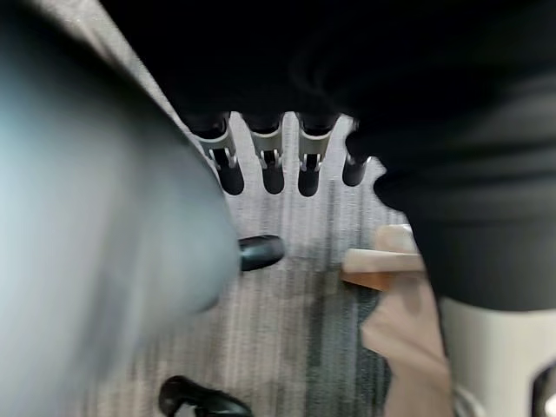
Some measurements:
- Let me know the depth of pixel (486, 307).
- 6.6 centimeters.
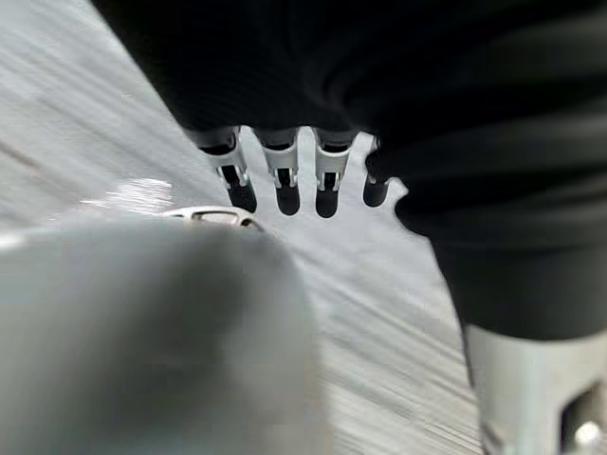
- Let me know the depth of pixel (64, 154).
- 48.6 centimeters.
